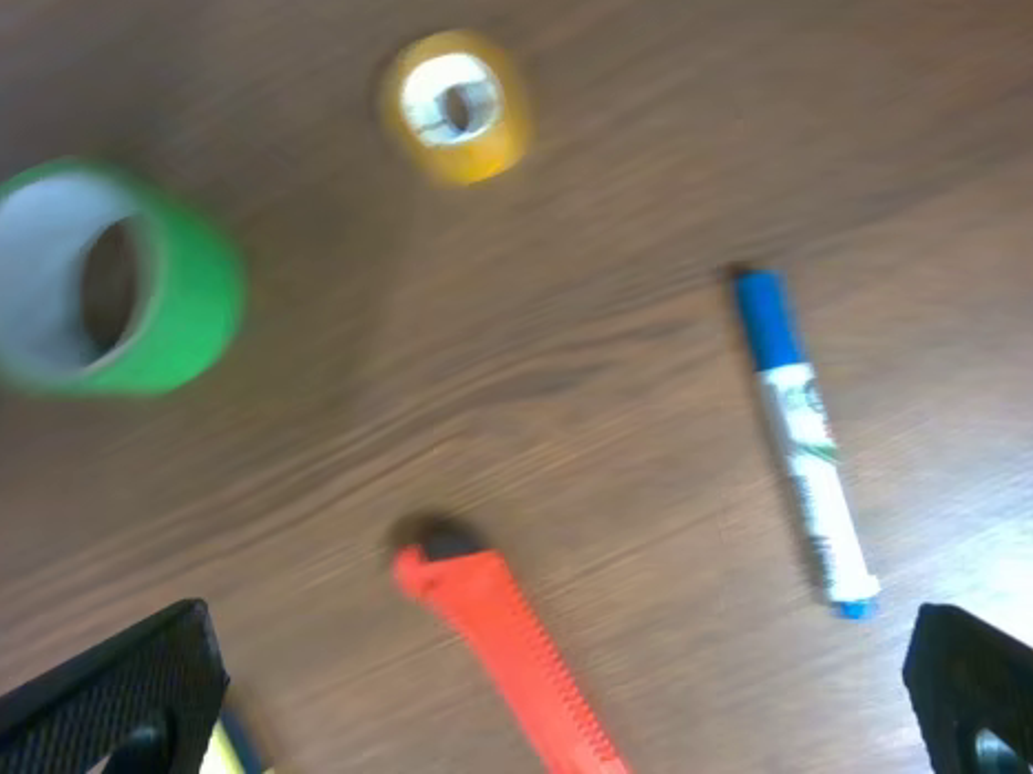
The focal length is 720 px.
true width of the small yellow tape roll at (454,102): 2.2 inches.
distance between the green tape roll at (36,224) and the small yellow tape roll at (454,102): 7.1 inches.
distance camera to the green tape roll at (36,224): 11.7 inches.
